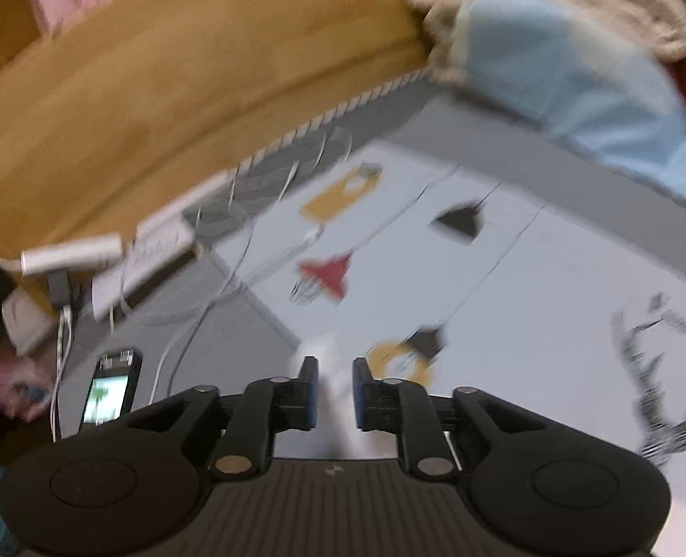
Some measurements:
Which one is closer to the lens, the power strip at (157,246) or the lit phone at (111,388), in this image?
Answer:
The lit phone is closer.
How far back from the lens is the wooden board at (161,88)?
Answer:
Roughly 44.6 cm from the viewpoint.
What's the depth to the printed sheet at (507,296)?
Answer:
Around 28.3 cm.
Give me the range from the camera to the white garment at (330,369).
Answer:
Roughly 28.5 cm.
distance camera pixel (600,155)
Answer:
The camera is 38.1 cm from pixel (600,155).
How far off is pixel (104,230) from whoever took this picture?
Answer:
About 49.9 cm.
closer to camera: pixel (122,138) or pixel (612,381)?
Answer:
Pixel (612,381) is closer.
